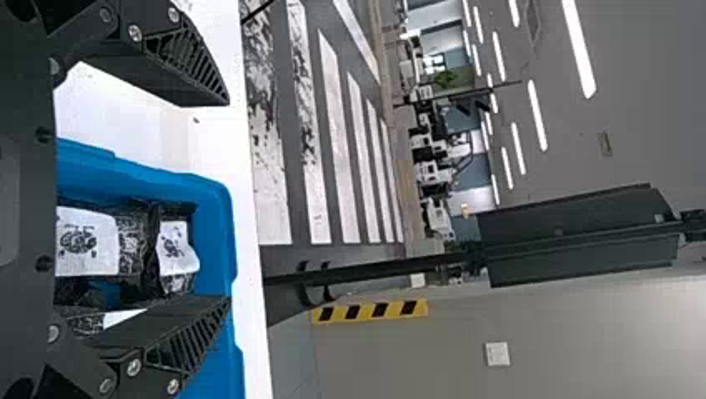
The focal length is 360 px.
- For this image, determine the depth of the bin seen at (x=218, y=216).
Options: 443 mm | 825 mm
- 443 mm
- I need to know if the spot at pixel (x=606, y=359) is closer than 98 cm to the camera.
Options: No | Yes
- No
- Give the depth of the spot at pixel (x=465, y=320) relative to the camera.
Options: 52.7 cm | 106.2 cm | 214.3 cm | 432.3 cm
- 214.3 cm
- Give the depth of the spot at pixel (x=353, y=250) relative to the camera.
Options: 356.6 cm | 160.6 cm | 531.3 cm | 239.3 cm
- 356.6 cm
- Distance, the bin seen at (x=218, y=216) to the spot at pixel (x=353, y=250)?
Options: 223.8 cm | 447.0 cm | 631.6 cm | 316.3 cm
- 316.3 cm
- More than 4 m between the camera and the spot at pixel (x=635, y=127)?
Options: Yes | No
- No
